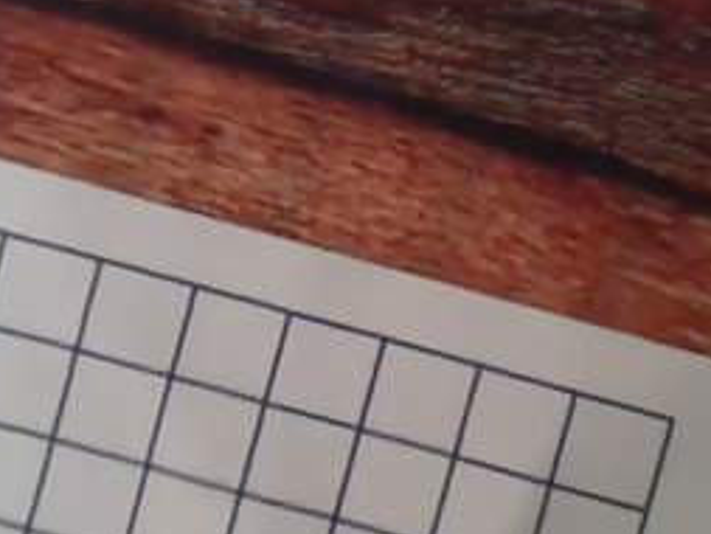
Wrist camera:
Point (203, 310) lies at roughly 306 millimeters from the camera.
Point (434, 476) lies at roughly 303 millimeters from the camera.
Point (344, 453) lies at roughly 304 millimeters from the camera.
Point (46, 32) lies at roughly 307 millimeters from the camera.
